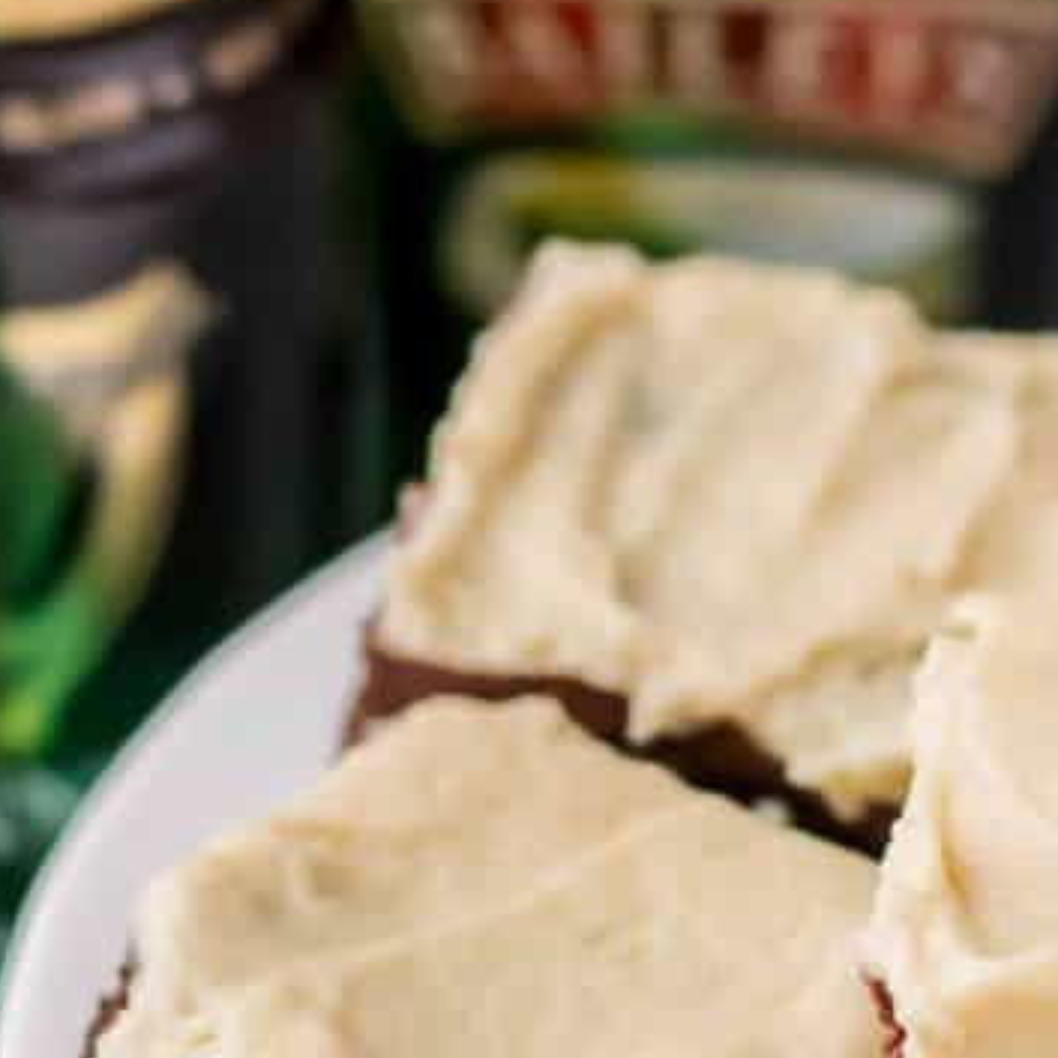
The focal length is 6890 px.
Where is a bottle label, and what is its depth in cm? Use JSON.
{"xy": [714, 103], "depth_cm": 70.3}
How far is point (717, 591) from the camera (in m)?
0.573
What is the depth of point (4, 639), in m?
0.652
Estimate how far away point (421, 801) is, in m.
0.551
